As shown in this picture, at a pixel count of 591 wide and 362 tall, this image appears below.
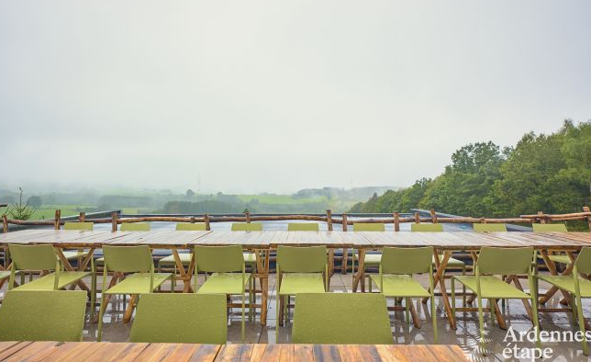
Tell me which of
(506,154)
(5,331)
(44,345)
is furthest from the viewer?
(506,154)

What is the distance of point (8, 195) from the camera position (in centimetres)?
1004

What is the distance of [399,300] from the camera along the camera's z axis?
3420 millimetres

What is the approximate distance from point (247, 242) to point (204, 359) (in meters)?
2.09

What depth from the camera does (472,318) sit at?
10.3ft

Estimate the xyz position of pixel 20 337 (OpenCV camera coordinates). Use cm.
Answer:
(-133, 76, 143)

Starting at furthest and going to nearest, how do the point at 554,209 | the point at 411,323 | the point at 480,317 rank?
the point at 554,209 > the point at 411,323 > the point at 480,317

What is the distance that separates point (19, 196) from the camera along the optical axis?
9379 millimetres

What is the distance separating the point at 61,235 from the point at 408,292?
12.7 ft

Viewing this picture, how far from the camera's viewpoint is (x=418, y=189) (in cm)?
4180

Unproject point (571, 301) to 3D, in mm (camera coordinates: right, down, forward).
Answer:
(2728, 1198, 3018)

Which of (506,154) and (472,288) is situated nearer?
(472,288)

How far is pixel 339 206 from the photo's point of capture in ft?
121

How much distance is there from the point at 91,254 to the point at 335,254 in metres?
3.51

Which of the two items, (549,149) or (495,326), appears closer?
(495,326)

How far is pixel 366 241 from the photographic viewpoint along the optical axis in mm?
3191

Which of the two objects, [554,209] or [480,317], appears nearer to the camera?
[480,317]

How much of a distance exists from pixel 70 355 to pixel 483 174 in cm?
4148

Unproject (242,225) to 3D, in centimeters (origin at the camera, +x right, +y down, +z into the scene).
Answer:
(-81, 68, 456)

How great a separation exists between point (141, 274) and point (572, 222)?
31517mm

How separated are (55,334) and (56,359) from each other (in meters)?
0.58

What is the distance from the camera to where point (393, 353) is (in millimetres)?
1065

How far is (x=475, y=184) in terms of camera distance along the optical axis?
3477 cm
